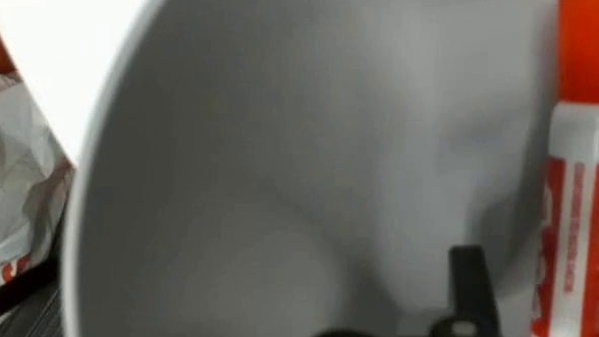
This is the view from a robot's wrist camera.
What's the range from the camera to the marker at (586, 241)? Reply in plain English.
I'd estimate 144 mm.
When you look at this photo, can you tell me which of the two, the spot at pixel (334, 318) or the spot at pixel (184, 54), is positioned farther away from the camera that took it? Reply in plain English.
The spot at pixel (334, 318).
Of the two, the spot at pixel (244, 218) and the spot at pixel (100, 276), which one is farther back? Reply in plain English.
It would be the spot at pixel (244, 218).
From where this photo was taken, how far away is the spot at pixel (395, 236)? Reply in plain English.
Approximately 173 mm.
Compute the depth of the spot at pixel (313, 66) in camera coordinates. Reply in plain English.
142 mm, roughly.
